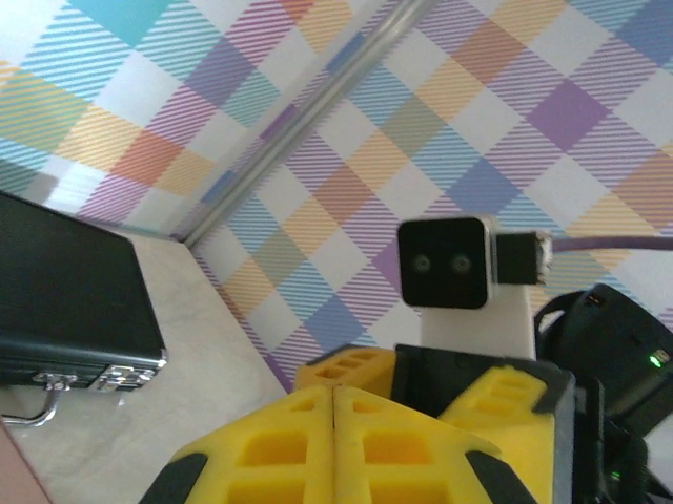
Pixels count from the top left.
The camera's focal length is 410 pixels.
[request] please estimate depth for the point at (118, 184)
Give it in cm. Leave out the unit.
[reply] 64.5
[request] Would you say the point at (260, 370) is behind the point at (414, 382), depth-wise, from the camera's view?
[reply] yes
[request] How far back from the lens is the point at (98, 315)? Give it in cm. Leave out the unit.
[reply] 40.9
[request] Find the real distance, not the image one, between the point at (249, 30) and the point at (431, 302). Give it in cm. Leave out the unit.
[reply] 55.3
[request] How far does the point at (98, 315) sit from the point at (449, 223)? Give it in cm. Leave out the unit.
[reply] 37.3
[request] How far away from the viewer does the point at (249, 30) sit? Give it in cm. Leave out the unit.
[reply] 59.0
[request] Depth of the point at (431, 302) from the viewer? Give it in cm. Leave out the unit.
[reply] 18.7
